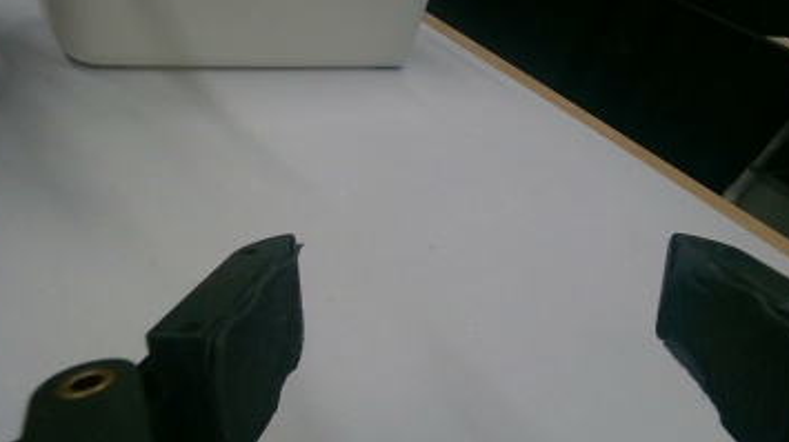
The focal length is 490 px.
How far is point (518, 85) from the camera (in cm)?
52.0
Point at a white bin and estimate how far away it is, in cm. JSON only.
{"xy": [138, 14], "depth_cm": 28.8}
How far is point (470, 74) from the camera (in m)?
0.500
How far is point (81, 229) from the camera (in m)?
0.203
